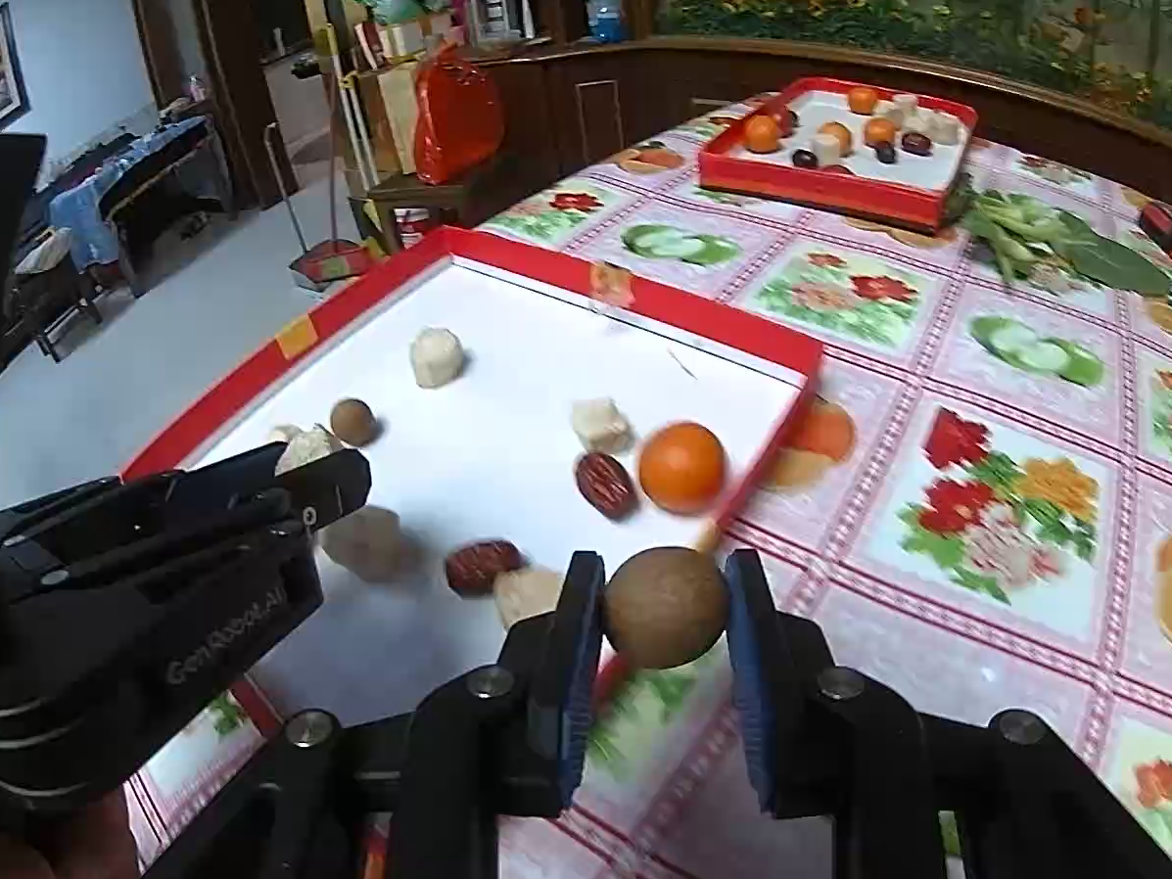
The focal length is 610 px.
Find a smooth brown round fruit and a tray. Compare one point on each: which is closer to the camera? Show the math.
Smooth brown round fruit: at (664, 592), depth ≈ 10.3 cm
Tray: at (909, 190), depth ≈ 37.3 cm
Compare the depths: 10.3 < 37.3
Closer: smooth brown round fruit
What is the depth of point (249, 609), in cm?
8.4
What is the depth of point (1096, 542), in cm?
20.1
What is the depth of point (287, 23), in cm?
325.9
